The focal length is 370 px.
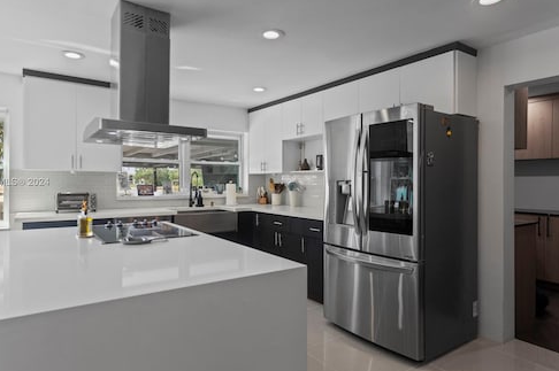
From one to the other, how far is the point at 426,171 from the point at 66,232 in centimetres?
254

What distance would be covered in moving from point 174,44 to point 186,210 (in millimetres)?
2108

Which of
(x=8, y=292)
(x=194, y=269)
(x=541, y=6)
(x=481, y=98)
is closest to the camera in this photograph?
(x=8, y=292)

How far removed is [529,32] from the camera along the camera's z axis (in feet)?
8.92

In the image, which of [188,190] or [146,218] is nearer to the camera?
[146,218]

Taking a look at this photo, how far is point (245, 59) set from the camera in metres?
3.30

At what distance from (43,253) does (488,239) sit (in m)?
3.06

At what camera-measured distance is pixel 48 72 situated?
12.1ft

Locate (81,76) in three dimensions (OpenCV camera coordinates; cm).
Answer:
(-210, -115, 384)

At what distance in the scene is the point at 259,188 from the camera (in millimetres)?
5487

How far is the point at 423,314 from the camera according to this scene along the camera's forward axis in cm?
259

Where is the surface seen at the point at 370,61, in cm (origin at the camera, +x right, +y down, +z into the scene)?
(82, -112, 334)

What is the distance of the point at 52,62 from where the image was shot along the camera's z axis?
3395 millimetres

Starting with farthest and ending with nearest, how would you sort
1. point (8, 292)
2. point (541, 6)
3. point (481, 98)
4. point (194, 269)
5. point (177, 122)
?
1. point (177, 122)
2. point (481, 98)
3. point (541, 6)
4. point (194, 269)
5. point (8, 292)

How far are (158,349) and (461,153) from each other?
2545 millimetres

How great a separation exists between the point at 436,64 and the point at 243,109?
118 inches

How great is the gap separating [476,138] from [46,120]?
406 centimetres

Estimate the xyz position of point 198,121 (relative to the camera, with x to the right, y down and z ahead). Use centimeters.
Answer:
(-110, -87, 497)

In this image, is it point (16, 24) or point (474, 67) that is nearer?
point (16, 24)

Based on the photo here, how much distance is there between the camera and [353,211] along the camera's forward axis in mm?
2951

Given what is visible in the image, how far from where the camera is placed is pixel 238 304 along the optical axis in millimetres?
1452

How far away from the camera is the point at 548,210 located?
14.8ft
